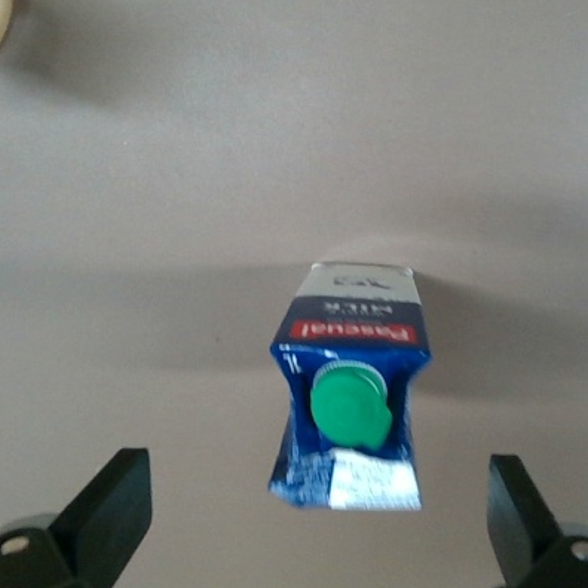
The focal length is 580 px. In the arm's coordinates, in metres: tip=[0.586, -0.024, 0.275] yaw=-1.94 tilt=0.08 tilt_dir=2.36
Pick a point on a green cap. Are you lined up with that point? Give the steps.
Green cap: pixel (349, 410)
Where the gripper would land: (336, 392)
Offset right in the image: about 0.005 m
Offset up in the image: about -0.008 m
Image right, in the arm's axes = (cos(yaw), sin(yaw)) = (cos(-1.94), sin(-1.94)) = (-0.361, -0.933)
Image up, in the arm's axes = (-sin(yaw), cos(yaw)) = (0.933, -0.361)
Move = offset right * image right + offset up * image up = 0.005 * (-0.361, -0.933) + (-0.008) * (0.933, -0.361) = (-0.009, -0.002) m
Target = tip + move = (0.586, -0.024) + (-0.009, -0.002) = (0.577, -0.026) m
Length of the move = sqrt((-0.009)^2 + (-0.002)^2) = 0.009 m
Lined up (within 0.02 m)? 0.009 < 0.02, so yes
